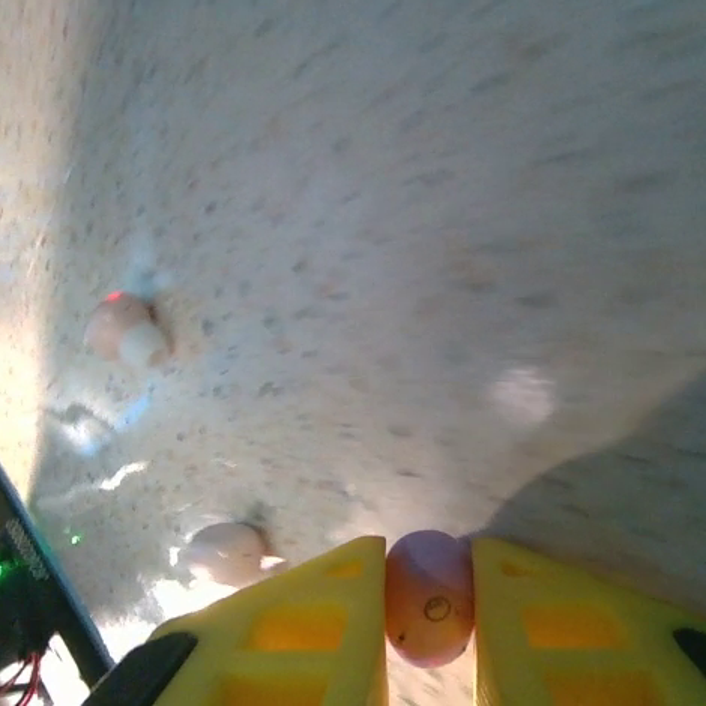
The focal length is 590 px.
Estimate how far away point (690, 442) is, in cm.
7.1
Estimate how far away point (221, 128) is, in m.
0.12
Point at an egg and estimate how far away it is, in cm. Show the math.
Location: (430, 585)
Opposite edges: (429, 531), (429, 667)
Size in the image = 667 - 531 = 136 px
Actual size: about 2.0 cm
Depth = focal length * actual size / size in the image = 590 * 2.0 / 136 = 8.7 cm
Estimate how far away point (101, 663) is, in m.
0.27
